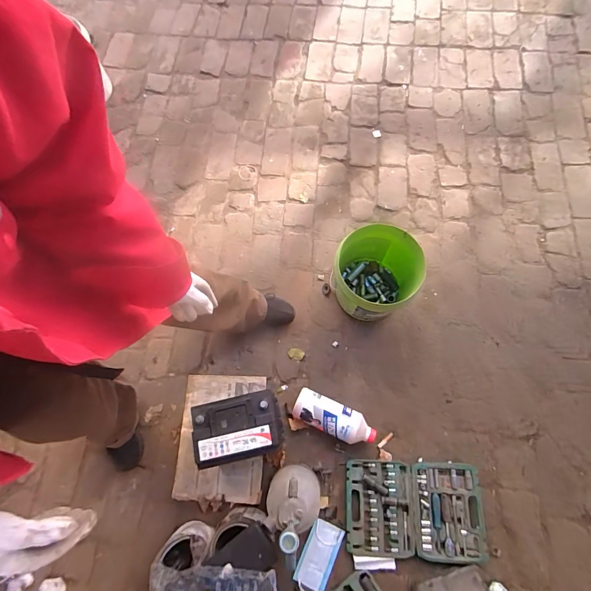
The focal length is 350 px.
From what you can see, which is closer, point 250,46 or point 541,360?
point 541,360

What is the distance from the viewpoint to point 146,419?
1142 mm

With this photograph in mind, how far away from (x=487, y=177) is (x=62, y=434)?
1.55 m

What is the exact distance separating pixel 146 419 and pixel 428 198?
1264mm

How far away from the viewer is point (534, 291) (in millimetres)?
1177

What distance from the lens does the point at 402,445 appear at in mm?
1057

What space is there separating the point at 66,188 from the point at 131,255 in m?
0.12

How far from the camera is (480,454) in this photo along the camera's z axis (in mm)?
1023

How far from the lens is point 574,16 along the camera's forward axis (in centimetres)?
153.1

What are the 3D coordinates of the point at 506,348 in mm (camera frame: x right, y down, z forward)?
(677, 169, 1124)

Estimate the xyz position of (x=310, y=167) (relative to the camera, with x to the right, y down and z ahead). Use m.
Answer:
(0.059, -0.506, 1.386)

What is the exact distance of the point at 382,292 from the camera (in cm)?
118.2

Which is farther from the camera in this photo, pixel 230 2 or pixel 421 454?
pixel 230 2

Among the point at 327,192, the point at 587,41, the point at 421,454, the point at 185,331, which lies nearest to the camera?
the point at 421,454

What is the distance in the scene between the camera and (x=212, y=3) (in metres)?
1.61

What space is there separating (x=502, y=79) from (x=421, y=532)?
1715 millimetres

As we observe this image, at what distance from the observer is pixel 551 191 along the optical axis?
1285 millimetres

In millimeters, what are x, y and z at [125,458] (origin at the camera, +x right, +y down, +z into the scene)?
(-536, 514, 1104)

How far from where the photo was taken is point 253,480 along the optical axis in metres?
1.05

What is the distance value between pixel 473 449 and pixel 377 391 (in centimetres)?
31.3

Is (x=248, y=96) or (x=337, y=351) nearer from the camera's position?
(x=337, y=351)

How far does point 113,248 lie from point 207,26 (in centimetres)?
166.3

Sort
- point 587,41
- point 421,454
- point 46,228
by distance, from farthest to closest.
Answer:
1. point 587,41
2. point 421,454
3. point 46,228
